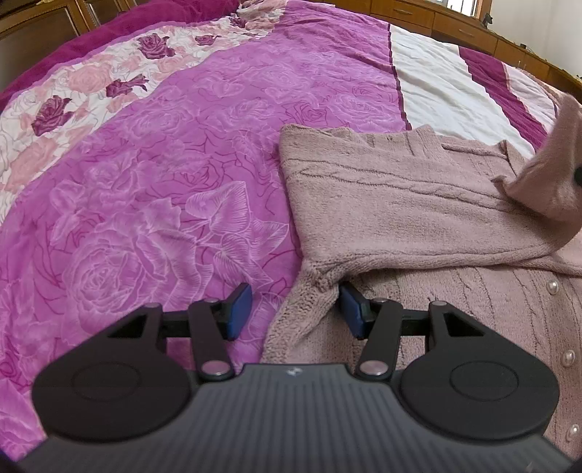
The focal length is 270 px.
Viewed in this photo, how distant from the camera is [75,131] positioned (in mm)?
277

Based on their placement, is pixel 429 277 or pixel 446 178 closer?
pixel 429 277

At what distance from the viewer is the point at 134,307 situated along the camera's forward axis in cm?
13.5

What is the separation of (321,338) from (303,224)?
7.3cm

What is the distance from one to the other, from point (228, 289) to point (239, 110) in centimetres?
24.6

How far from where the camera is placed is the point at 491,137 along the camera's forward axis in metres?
0.353

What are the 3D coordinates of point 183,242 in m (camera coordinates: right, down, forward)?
(-0.074, 0.012, 0.167)

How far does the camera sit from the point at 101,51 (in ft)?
1.356

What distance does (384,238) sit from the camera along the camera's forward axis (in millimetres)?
168

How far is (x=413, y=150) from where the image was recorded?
278 mm

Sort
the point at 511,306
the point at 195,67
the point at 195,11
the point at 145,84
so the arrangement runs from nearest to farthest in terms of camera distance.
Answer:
the point at 511,306 < the point at 145,84 < the point at 195,67 < the point at 195,11

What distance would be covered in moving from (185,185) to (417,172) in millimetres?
208

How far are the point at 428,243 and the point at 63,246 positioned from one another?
11.06 inches

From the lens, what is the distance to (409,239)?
175mm

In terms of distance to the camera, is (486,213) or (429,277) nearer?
(429,277)

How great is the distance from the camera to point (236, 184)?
0.686 feet

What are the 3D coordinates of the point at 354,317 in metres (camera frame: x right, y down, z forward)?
(0.025, 0.039, 0.107)

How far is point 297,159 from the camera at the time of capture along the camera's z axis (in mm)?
230

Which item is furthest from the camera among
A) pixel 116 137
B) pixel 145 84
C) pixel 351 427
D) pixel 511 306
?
pixel 145 84

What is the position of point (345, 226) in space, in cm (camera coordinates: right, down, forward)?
(3.2, 0.2, 17.1)

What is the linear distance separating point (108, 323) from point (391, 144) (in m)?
0.313

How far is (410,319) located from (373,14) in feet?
7.880

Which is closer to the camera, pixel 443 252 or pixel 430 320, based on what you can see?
pixel 430 320
